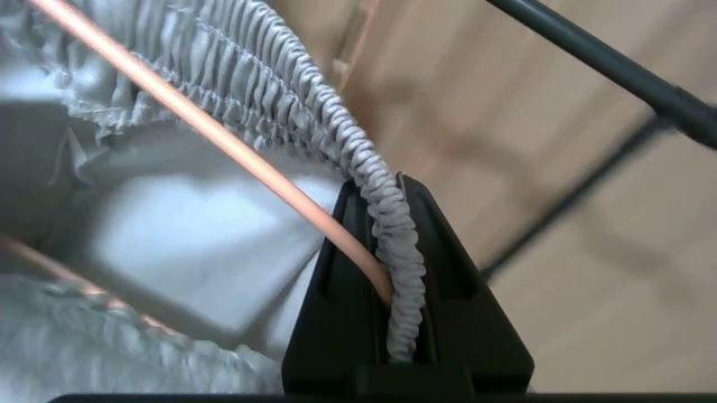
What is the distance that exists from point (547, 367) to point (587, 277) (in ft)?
1.25

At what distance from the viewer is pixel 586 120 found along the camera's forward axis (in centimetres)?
58.6

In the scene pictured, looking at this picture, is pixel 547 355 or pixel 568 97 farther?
pixel 547 355

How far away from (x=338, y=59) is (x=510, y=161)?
356 millimetres

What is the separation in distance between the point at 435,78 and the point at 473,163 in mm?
179

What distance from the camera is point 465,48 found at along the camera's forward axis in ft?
1.85

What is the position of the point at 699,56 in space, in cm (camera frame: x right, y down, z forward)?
(46.3, -19.4, 48.7)

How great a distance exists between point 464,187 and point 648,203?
0.32m

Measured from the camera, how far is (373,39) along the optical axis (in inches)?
23.30

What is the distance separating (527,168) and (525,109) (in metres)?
0.12

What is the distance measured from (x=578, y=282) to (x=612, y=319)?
146mm

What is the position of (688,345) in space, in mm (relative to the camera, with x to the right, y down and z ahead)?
(771, 336, 835)

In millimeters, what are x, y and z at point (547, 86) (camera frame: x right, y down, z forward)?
(300, -178, 566)

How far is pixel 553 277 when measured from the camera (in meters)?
0.80

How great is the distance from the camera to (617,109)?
56.3 centimetres

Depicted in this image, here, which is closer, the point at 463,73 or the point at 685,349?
the point at 463,73

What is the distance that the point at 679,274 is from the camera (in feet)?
2.38

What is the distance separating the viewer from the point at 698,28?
1.538 feet

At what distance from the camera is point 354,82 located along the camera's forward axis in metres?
0.65

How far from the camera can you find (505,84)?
0.58 meters

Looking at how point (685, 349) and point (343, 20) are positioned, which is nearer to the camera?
point (343, 20)
